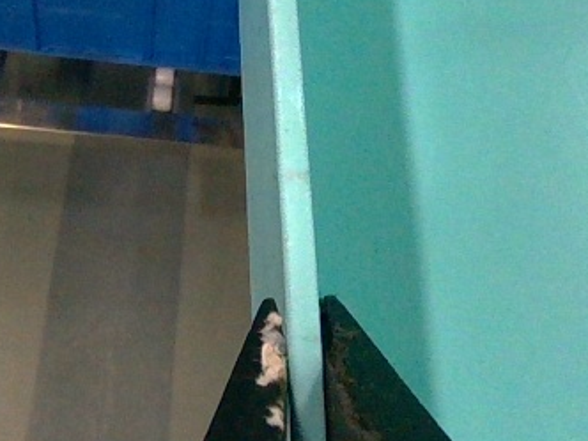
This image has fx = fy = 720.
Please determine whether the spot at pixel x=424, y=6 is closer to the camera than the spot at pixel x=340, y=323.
No.

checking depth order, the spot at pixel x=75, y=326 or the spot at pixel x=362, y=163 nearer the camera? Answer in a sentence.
Depth-wise, of the spot at pixel x=75, y=326 and the spot at pixel x=362, y=163, the nearer is the spot at pixel x=362, y=163.

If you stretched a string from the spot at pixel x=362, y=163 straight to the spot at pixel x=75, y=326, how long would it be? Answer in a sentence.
The spot at pixel x=362, y=163 and the spot at pixel x=75, y=326 are 87.4 cm apart.

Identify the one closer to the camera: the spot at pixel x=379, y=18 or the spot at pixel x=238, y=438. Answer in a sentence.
From the camera's viewpoint, the closer of the spot at pixel x=379, y=18 and the spot at pixel x=238, y=438 is the spot at pixel x=238, y=438.

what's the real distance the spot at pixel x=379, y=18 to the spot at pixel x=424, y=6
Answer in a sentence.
The Euclidean distance from the spot at pixel x=379, y=18 to the spot at pixel x=424, y=6 measures 1.4 cm.

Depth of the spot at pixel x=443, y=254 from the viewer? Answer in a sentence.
From where the picture was taken, the spot at pixel x=443, y=254 is about 19.1 cm away.

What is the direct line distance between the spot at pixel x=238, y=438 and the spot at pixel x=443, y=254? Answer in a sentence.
The real-world distance between the spot at pixel x=238, y=438 and the spot at pixel x=443, y=254 is approximately 12.7 cm.

